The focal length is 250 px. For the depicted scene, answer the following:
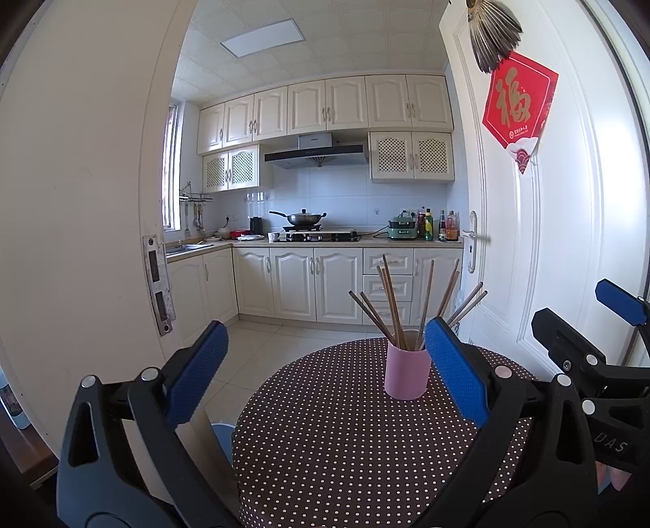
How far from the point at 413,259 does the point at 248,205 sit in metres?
1.79

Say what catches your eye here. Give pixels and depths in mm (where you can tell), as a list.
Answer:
- wok [303, 219]: 2213 mm
- red paper decoration [518, 106]: 447 mm
- white open door [549, 244]
- brown polka-dot cloth [349, 443]: 276 mm
- pink cup [407, 376]: 352 mm

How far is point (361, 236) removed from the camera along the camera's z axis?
2.20 m

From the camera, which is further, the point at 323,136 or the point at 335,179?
the point at 335,179

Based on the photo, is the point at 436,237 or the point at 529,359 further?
the point at 436,237

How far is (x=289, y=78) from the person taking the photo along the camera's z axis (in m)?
1.87

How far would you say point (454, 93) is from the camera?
1531 mm

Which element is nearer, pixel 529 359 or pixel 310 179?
pixel 529 359

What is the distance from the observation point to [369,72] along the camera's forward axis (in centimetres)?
176.5

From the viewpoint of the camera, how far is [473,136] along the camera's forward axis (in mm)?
766

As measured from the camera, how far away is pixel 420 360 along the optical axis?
345mm

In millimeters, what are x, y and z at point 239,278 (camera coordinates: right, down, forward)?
(-788, 239, 2191)

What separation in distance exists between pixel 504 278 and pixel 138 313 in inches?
34.97

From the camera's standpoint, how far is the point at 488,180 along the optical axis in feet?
2.36

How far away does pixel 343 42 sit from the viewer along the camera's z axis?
4.443 feet

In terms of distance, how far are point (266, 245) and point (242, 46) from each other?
1.64 meters

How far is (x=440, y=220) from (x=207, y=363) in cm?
208.3

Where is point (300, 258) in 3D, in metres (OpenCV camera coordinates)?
(-0.204, 0.051, 2.021)
